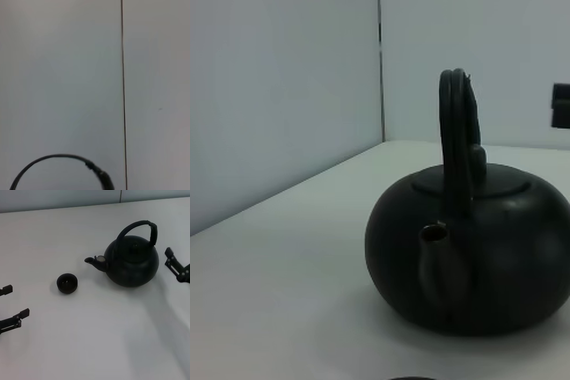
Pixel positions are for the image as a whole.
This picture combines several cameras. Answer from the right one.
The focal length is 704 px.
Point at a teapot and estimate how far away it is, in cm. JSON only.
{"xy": [475, 254], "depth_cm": 39.2}
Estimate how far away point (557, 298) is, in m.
0.42
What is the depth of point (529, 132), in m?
0.88
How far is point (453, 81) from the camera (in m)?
0.41
